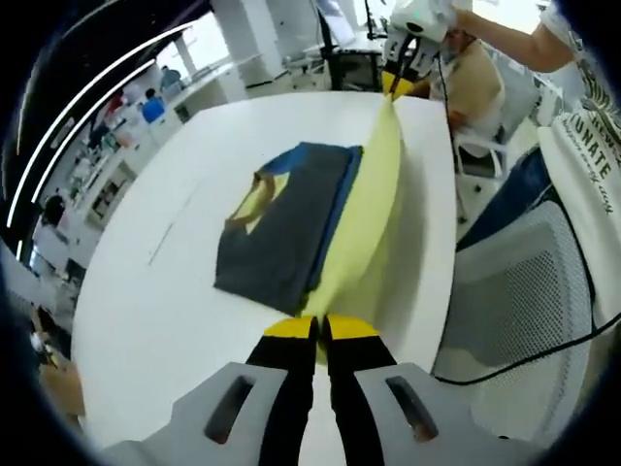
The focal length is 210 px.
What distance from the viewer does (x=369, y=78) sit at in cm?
172.7

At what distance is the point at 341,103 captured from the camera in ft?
1.76

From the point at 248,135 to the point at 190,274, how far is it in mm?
420

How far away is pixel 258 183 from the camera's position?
398mm

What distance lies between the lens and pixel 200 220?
388mm

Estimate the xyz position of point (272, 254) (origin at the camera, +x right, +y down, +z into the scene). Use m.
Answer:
(-0.069, 0.038, 0.299)

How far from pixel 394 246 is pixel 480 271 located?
0.13 m

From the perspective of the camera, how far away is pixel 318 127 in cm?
47.7

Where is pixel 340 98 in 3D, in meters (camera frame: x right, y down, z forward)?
(0.067, -0.415, 0.560)

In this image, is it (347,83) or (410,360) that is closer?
(410,360)

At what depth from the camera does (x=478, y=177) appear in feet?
2.52

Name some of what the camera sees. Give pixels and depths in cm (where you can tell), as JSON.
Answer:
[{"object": "mesh chair", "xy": [514, 282]}, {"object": "garment", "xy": [292, 229], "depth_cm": 31.8}, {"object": "white table", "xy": [146, 320]}, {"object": "yellow panel", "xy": [364, 209], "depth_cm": 16.7}]

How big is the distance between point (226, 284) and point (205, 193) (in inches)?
10.17

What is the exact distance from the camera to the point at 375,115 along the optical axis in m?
0.47

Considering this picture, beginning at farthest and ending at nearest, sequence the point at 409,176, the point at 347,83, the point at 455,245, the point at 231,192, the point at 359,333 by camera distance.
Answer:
the point at 347,83
the point at 231,192
the point at 409,176
the point at 455,245
the point at 359,333

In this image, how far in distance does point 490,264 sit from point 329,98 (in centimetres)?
63.1

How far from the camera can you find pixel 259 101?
0.70 m
